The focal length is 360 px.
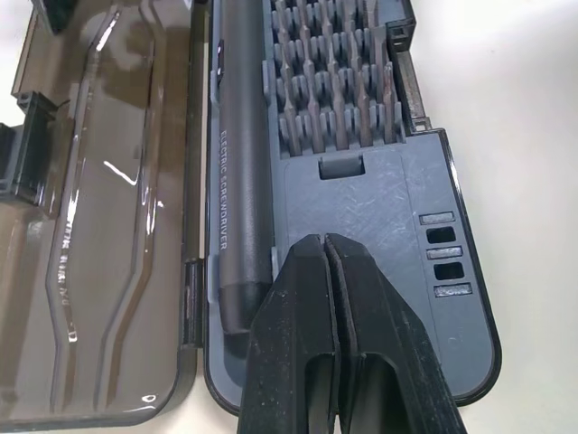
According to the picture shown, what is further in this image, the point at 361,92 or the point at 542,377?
the point at 361,92

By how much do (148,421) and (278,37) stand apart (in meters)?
0.135

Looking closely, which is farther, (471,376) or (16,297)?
(16,297)

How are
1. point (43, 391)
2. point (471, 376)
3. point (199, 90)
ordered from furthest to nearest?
1. point (199, 90)
2. point (43, 391)
3. point (471, 376)

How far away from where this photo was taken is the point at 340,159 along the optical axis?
11.3 centimetres

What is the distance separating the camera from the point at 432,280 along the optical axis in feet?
0.317

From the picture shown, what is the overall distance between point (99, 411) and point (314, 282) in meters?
0.086

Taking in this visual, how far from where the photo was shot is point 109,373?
111mm

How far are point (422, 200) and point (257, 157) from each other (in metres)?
0.051

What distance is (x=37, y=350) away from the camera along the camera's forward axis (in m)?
0.117

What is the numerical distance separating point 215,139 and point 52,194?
73 mm

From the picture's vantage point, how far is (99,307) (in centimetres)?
11.8

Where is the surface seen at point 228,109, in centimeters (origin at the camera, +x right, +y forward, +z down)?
(-1.9, 11.5, -3.5)

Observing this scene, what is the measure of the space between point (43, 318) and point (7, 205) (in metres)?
0.051

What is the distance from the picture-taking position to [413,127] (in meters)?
0.114

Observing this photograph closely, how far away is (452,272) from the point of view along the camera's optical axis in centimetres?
9.8

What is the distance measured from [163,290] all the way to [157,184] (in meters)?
0.039

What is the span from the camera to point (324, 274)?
7.6cm

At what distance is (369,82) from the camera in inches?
4.75

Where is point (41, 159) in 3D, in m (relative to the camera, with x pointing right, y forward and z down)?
(-0.099, 0.140, -0.024)

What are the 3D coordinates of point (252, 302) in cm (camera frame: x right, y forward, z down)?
(-1.0, 9.4, 2.2)

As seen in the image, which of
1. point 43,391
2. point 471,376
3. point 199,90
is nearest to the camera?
point 471,376

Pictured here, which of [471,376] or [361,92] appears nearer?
[471,376]
